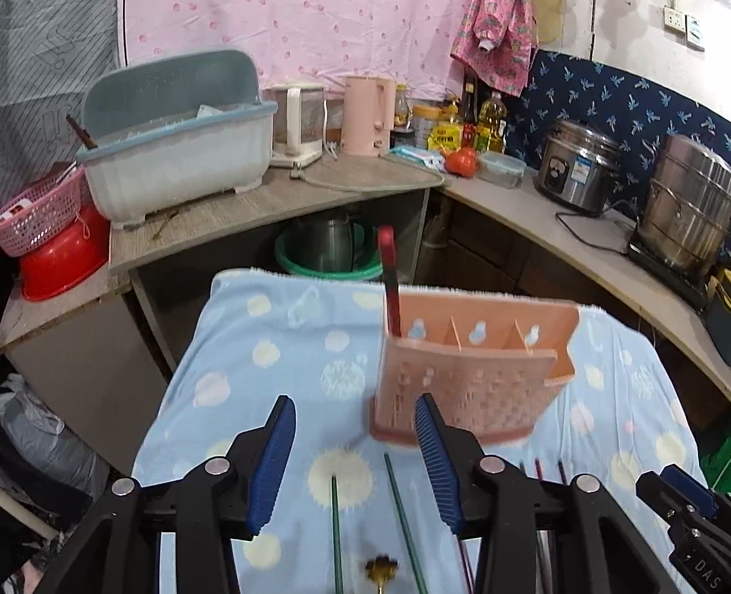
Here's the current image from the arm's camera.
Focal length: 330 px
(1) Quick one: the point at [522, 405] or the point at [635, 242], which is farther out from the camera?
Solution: point at [635, 242]
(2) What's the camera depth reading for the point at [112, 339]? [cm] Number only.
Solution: 52.5
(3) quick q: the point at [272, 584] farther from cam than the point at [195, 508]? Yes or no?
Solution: Yes
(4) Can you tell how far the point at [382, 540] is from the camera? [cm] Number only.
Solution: 23.2
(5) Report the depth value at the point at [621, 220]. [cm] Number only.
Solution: 89.3
